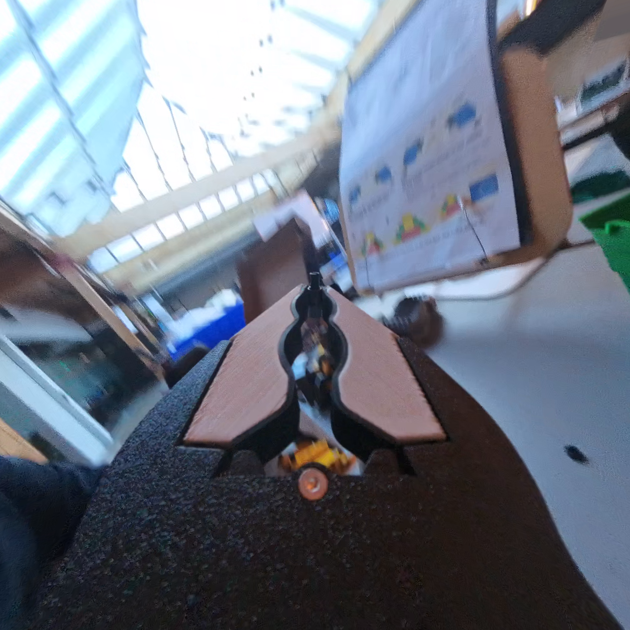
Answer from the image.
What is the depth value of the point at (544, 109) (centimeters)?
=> 27 centimeters
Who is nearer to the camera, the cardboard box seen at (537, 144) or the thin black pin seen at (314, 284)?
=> the thin black pin
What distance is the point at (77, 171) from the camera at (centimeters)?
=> 430 centimeters
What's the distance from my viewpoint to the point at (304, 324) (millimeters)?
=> 572 millimeters
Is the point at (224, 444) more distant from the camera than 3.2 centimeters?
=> yes
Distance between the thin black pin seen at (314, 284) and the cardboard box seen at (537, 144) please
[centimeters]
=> 32 centimeters
